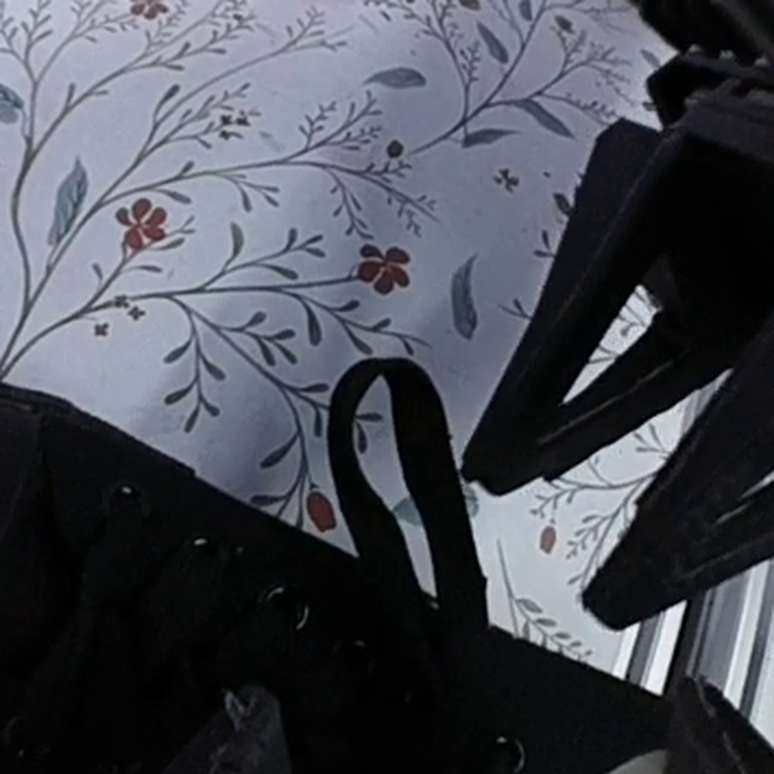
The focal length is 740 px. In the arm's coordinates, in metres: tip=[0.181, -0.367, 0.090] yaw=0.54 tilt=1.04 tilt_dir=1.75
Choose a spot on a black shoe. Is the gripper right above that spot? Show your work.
Black shoe: at (29, 605)
Going straight down, the gripper lands at: (376, 717)
Offset right in the image: about -0.061 m
Offset up in the image: about 0.012 m
Image right, in the arm's axes = (cos(yaw), sin(yaw)) = (cos(0.54), sin(0.54)) = (0.858, 0.514)
Image up, in the arm's axes = (-sin(yaw), cos(yaw)) = (-0.514, 0.858)
Move = offset right * image right + offset up * image up = -0.061 * (0.858, 0.514) + 0.012 * (-0.514, 0.858) = (-0.059, -0.021) m
Target = tip + move = (0.181, -0.367) + (-0.059, -0.021) = (0.122, -0.388) m
Distance to move = sqrt((-0.059)^2 + (-0.021)^2) = 0.063 m
Lined up (within 0.02 m)? 0.063 >= 0.02, so no
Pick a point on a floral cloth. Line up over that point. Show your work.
Floral cloth: at (179, 125)
Going straight down, the gripper lands at: (376, 717)
Offset right in the image: about -0.055 m
Offset up in the image: about 0.157 m
Image right, in the arm's axes = (cos(yaw), sin(yaw)) = (cos(0.54), sin(0.54)) = (0.858, 0.514)
Image up, in the arm's axes = (-sin(yaw), cos(yaw)) = (-0.514, 0.858)
Move = offset right * image right + offset up * image up = -0.055 * (0.858, 0.514) + 0.157 * (-0.514, 0.858) = (-0.128, 0.106) m
Target = tip + move = (0.181, -0.367) + (-0.128, 0.106) = (0.053, -0.261) m
Distance to move = sqrt((-0.128)^2 + 0.106^2) = 0.166 m
Lined up already (within 0.02 m)? 0.166 >= 0.02, so no
